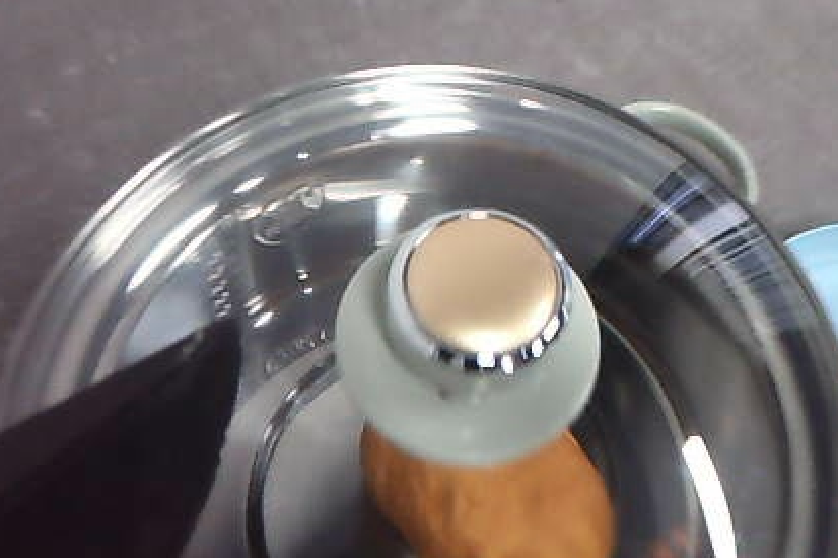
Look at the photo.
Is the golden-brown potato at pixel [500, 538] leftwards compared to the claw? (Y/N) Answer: Y
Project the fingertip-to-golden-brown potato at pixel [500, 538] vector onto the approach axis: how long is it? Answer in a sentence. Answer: Only counting the approach direction, the golden-brown potato at pixel [500, 538] is forward of the fingertip plane by 4.3 inches.
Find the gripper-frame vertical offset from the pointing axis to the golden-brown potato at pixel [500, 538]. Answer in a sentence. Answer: According to the wrist camera, the golden-brown potato at pixel [500, 538] sits relative to the claw's center line at 5.3 inches down.
